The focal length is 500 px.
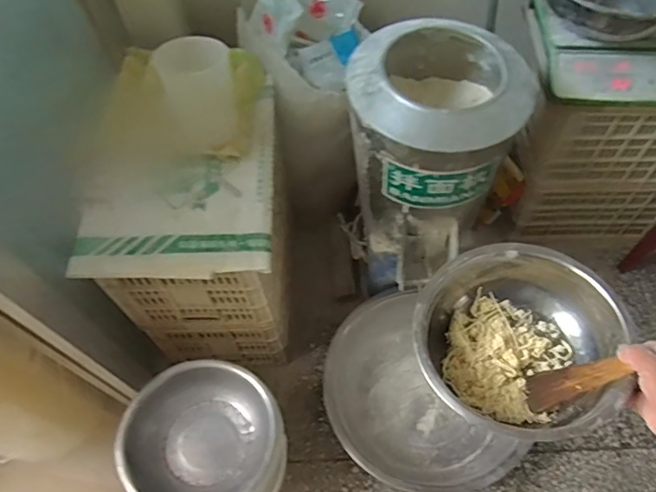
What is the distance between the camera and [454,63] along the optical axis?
1151mm

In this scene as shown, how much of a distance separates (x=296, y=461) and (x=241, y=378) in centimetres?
39.2

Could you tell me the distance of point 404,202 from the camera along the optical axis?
1.043 m

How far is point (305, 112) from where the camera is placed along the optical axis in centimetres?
122.8

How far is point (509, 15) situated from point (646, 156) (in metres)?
0.517

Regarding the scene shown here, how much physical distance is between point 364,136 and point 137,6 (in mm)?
643

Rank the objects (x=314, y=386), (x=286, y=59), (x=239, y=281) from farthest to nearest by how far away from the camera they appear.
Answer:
(x=314, y=386), (x=286, y=59), (x=239, y=281)

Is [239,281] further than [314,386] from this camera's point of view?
No

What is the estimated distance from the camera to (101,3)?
3.756 ft

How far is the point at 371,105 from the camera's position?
3.028 feet

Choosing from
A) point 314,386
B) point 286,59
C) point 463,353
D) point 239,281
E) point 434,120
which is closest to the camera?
point 463,353

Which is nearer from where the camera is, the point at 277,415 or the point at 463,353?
the point at 463,353

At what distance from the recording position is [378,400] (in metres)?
1.356

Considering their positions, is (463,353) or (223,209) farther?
(223,209)

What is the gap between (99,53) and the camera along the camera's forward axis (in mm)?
1153

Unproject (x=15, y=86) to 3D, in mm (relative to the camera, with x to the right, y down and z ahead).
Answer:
(-521, -262, 929)

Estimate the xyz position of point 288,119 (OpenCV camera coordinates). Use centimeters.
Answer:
(-9.0, -30.3, 127.8)

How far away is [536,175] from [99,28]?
3.718 feet

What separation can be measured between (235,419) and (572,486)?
908 millimetres

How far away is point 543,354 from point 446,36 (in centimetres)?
75.3

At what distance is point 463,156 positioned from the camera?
91.2 centimetres

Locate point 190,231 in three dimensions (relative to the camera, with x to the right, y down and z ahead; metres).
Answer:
(-0.258, -0.023, 0.991)

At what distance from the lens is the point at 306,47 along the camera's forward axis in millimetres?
1205
